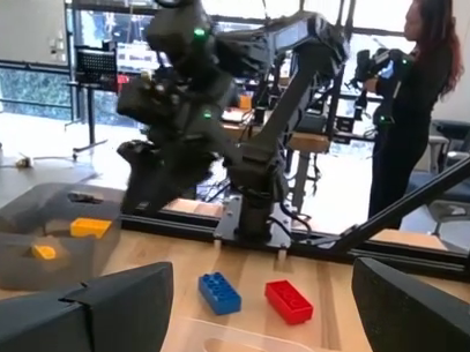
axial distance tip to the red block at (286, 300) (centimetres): 31
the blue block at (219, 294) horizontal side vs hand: left
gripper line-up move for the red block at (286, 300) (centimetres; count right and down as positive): (6, 21)
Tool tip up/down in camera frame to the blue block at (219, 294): down
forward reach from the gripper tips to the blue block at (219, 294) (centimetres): 31
